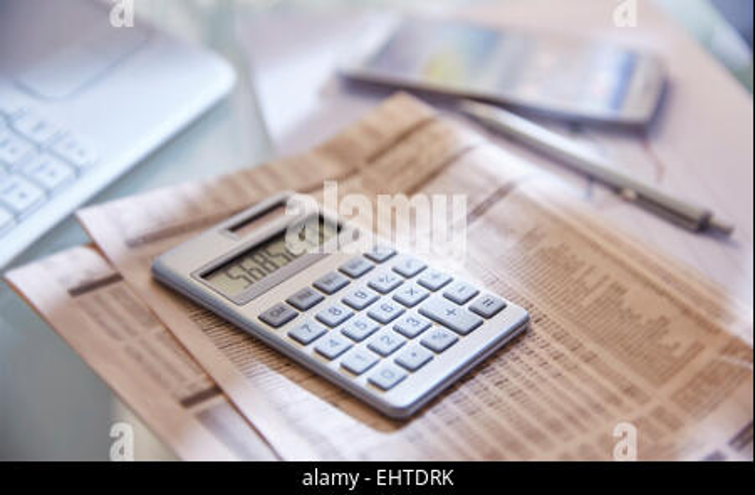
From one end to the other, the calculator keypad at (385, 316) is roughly 0.070 m.
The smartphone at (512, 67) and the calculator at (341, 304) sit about 0.174 m from each other.
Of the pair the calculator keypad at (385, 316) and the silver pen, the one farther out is the silver pen.
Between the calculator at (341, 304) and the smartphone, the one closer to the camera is the calculator.
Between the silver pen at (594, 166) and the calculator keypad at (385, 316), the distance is 0.126 m.
